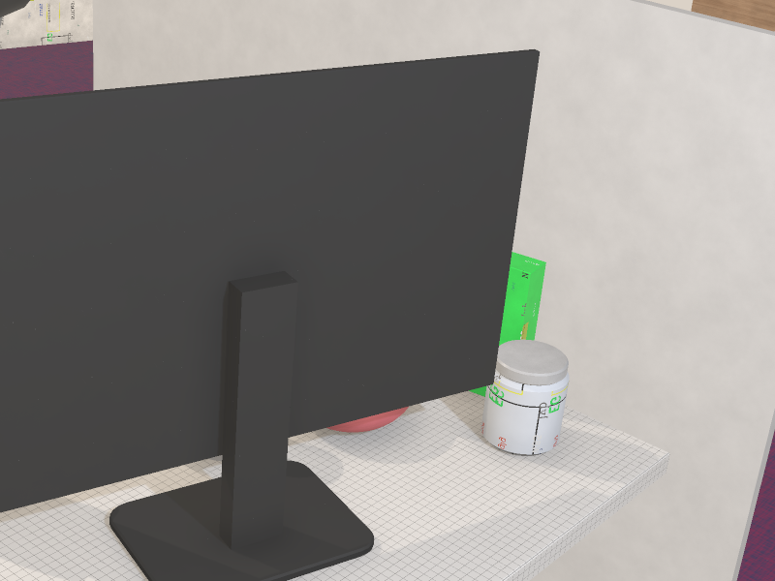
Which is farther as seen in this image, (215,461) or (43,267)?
(215,461)

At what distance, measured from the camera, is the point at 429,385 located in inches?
52.15

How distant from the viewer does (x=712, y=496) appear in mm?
1796

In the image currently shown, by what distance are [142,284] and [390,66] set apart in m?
0.285

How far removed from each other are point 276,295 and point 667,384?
822mm

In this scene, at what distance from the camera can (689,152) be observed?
166.9cm

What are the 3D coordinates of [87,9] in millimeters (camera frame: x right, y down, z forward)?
(-1211, -1137, 5271)

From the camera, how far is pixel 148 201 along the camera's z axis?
1.058 metres

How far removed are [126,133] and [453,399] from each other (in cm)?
64.3

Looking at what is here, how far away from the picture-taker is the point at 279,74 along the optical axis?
108.1 cm

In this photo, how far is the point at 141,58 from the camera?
2306 millimetres

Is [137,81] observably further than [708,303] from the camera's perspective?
Yes

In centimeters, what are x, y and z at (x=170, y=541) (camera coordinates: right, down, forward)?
(-20.5, 23.7, 123.3)

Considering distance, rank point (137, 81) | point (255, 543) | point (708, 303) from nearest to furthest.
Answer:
1. point (255, 543)
2. point (708, 303)
3. point (137, 81)

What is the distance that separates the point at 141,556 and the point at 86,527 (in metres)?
0.081

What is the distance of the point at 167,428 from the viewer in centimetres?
116.3

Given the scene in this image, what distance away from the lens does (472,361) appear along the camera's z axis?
1.344 metres
